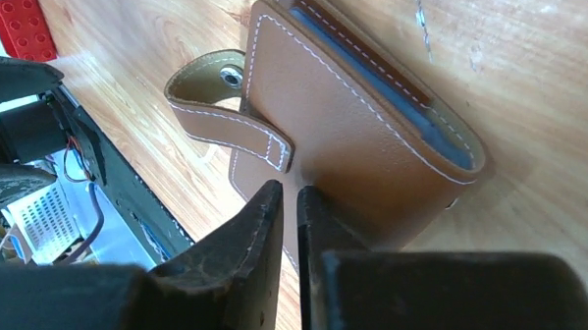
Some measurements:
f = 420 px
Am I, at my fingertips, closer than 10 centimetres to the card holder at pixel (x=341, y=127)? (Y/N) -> Y
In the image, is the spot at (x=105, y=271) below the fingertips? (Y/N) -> Y
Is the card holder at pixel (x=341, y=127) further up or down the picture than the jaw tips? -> up
